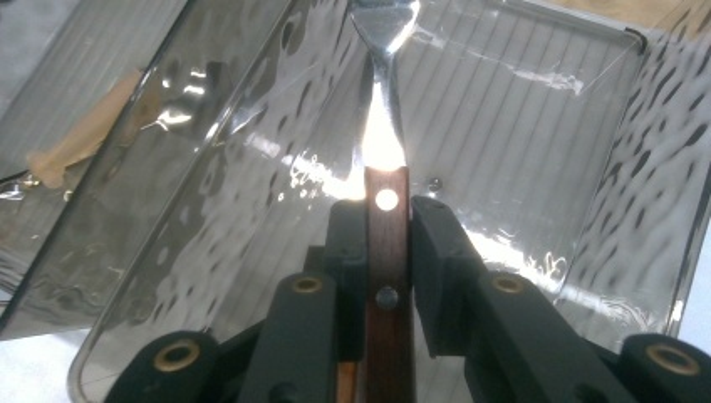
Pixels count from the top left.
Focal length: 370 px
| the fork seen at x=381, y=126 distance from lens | 9.2 cm. |
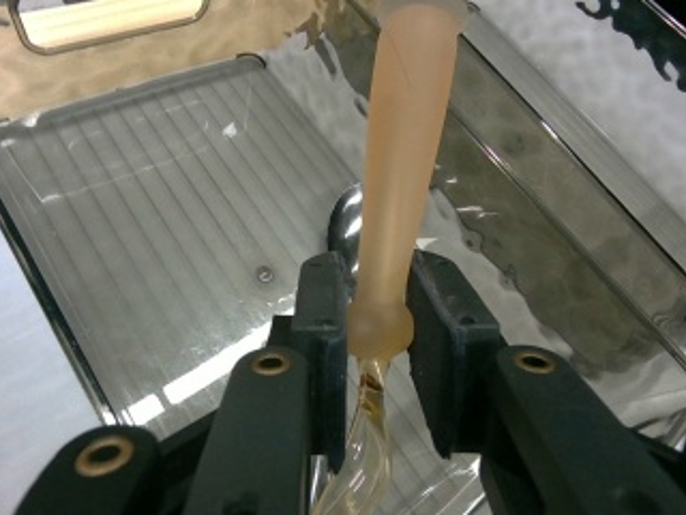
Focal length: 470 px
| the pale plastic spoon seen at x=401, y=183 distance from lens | 8.6 cm. |
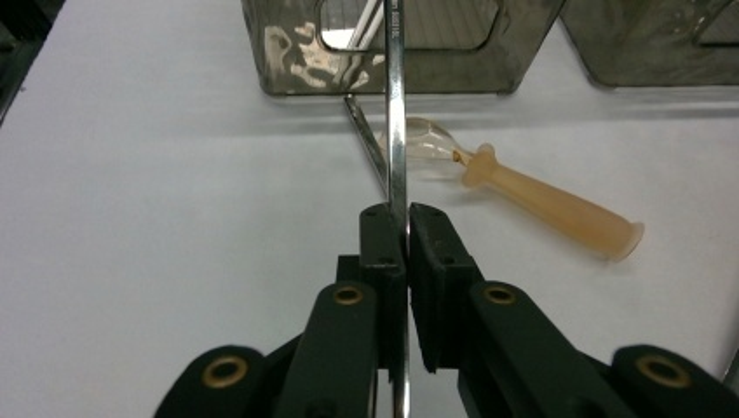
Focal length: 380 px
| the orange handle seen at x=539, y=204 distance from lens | 17.4 cm. |
